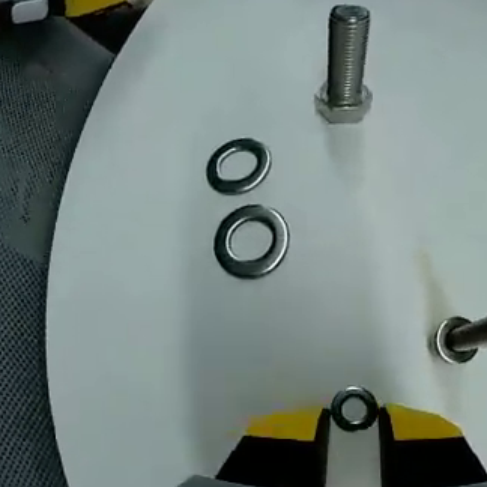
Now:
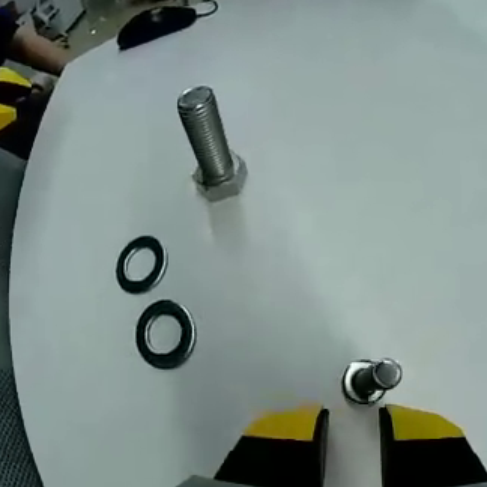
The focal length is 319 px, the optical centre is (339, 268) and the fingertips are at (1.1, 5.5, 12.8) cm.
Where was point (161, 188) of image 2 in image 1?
[274, 100]
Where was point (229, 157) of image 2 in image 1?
[359, 83]
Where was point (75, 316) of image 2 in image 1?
[145, 206]
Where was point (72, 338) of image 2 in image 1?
[135, 228]
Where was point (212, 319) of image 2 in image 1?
[311, 236]
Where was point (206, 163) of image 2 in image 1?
[337, 81]
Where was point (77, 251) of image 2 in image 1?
[163, 142]
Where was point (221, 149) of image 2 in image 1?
[357, 72]
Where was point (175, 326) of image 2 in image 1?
[264, 234]
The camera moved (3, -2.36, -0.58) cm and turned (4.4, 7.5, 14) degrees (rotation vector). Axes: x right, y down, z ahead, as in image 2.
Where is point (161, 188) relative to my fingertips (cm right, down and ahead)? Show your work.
In image 1: (274, 100)
Lens distortion: too large to triangulate
Depth ≈ 18.0 cm
Right of the camera ≈ -11.6 cm
Down from the camera ≈ -5.3 cm
Offset = (right, down, depth) − fingertips = (-11.6, -5.3, 18.0) − (1.1, 5.5, 12.8) = (-12.7, -10.8, 5.2) cm
Would the fingertips close on that exact spot? no
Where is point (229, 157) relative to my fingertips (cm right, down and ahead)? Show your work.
In image 1: (359, 83)
Lens distortion: too large to triangulate
Depth ≈ 16.4 cm
Right of the camera ≈ -6.2 cm
Down from the camera ≈ -6.3 cm
Offset = (right, down, depth) − fingertips = (-6.2, -6.3, 16.4) − (1.1, 5.5, 12.8) = (-7.3, -11.8, 3.6) cm
Would the fingertips close on that exact spot? no
